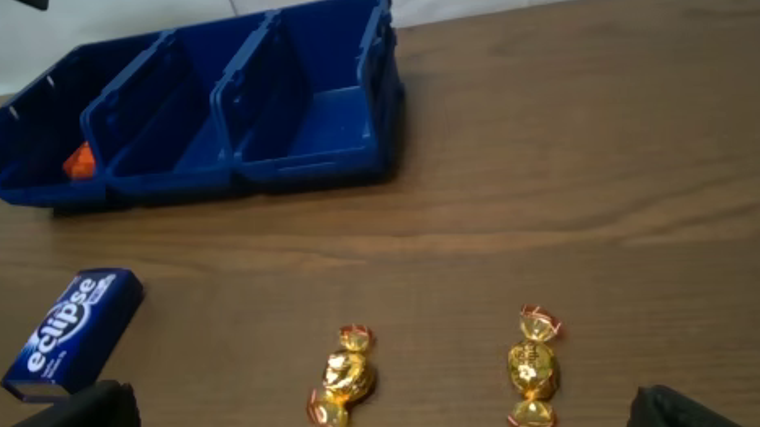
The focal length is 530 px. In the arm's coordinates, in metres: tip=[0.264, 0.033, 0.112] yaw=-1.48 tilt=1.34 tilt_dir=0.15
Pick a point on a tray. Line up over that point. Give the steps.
Tray: pixel (312, 107)
Going straight down, the gripper lands: below the image
Gap right in the image ~ -0.104 m
Gap up in the image ~ 0.358 m
Image right, in the arm's axes = (cos(yaw), sin(yaw)) = (cos(-1.48), sin(-1.48)) = (0.091, -0.996)
Image up, in the arm's axes = (-sin(yaw), cos(yaw)) = (0.996, 0.091)
Move = gap right * image right + gap up * image up = -0.104 * (0.091, -0.996) + 0.358 * (0.996, 0.091) = (0.347, 0.136) m
New position = tip + move = (0.264, 0.033) + (0.347, 0.136) = (0.611, 0.169) m
Distance to move = sqrt(0.347**2 + 0.136**2) = 0.373 m
Lined up to begin with (within 0.02 m)? 0.373 >= 0.02, so no
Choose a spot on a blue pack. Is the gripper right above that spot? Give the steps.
Blue pack: pixel (75, 330)
Going straight down, the gripper lands: below the image
Gap right in the image ~ -0.198 m
Gap up in the image ~ 0.116 m
Image right, in the arm's axes = (cos(yaw), sin(yaw)) = (cos(-1.48), sin(-1.48)) = (0.091, -0.996)
Image up, in the arm's axes = (-sin(yaw), cos(yaw)) = (0.996, 0.091)
Move = gap right * image right + gap up * image up = -0.198 * (0.091, -0.996) + 0.116 * (0.996, 0.091) = (0.098, 0.208) m
New position = tip + move = (0.264, 0.033) + (0.098, 0.208) = (0.362, 0.241) m
Distance to move = sqrt(0.098**2 + 0.208**2) = 0.230 m
Lined up (within 0.02 m)? 0.230 >= 0.02, so no
